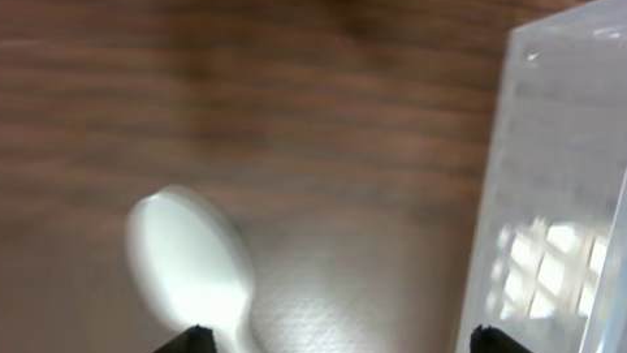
> I need to know if the spot at pixel 130,48 is closer than 11 centimeters to the camera.
Options: Yes | No
No
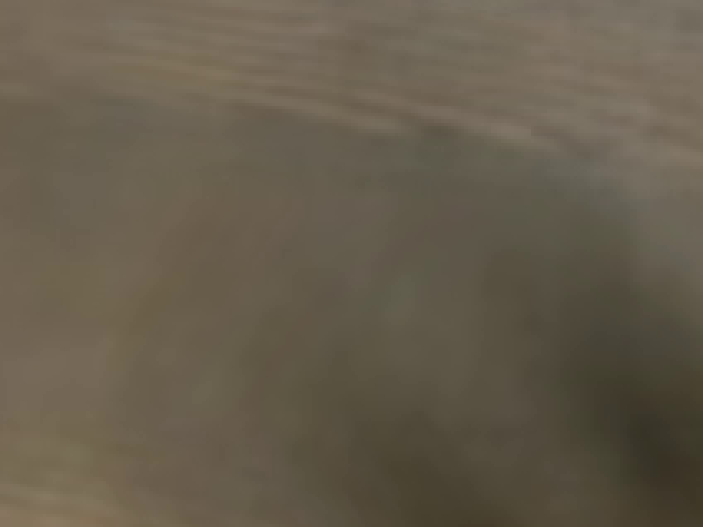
> I need to know if the spot at pixel 661,71 is closer than 87 centimeters to the camera.
Options: Yes | No
Yes
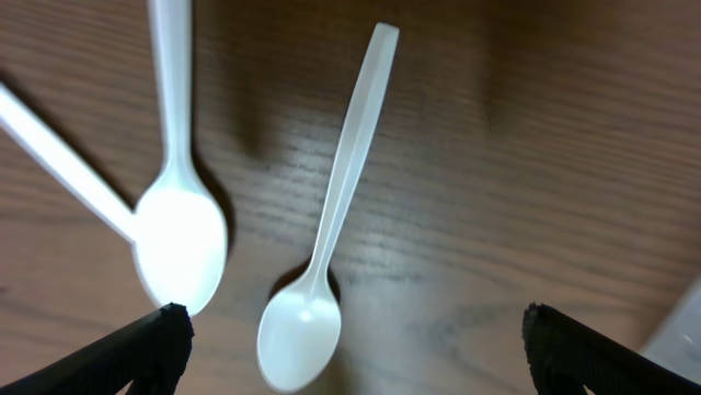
> I need to know if the spot at pixel 128,312 is closer than 9.7 centimeters to the camera.
Options: No | Yes
No
